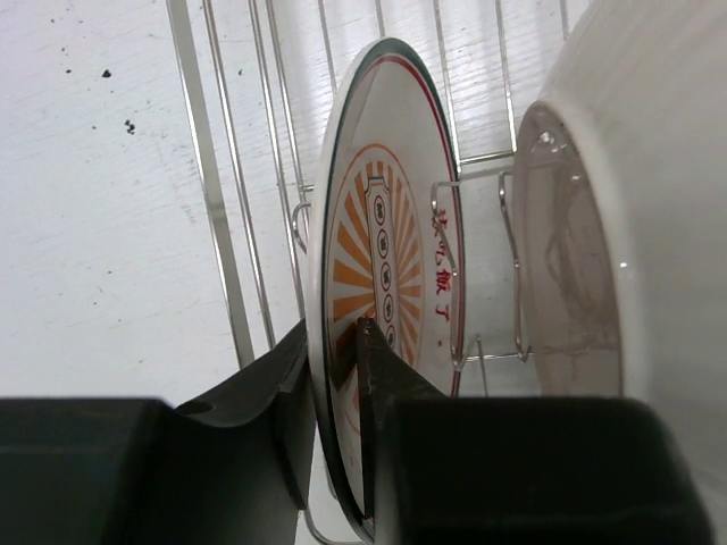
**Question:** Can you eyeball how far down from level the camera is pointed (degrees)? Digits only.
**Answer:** 78

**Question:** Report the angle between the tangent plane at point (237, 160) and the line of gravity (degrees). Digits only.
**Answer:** 90

